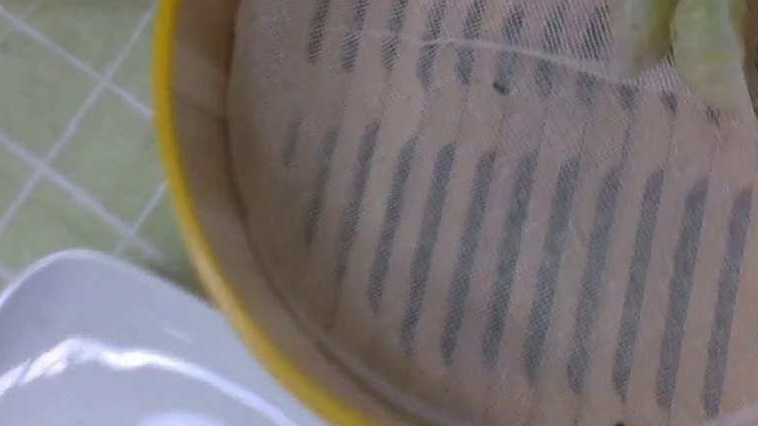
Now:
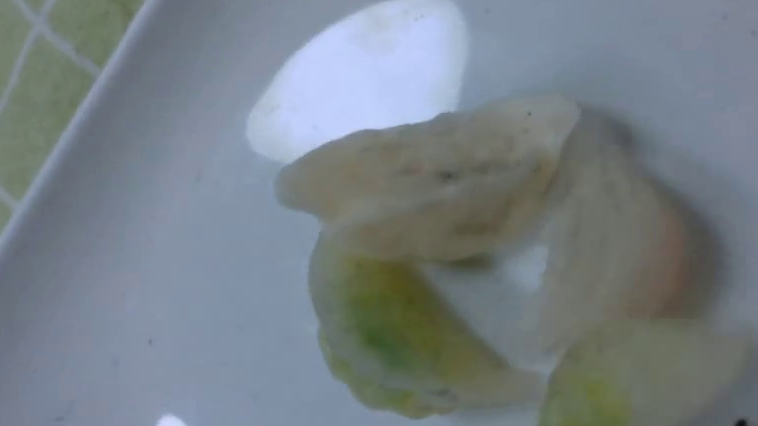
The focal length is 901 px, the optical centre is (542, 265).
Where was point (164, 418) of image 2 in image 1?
out of view
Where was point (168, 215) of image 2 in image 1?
out of view
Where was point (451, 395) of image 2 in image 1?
out of view
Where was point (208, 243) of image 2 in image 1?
out of view
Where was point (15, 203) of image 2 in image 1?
out of view
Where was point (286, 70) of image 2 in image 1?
out of view
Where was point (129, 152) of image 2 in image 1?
out of view
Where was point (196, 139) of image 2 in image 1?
out of view
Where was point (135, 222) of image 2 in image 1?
out of view
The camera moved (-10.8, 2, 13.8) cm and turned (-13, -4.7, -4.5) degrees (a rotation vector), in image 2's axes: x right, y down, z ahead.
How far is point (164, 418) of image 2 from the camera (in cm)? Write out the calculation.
Same point in image 1: out of view, so can't triangulate
Estimated depth ≈ 21.8 cm
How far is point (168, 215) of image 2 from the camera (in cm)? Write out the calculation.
Same point in image 1: out of view, so can't triangulate
Estimated depth ≈ 21.5 cm
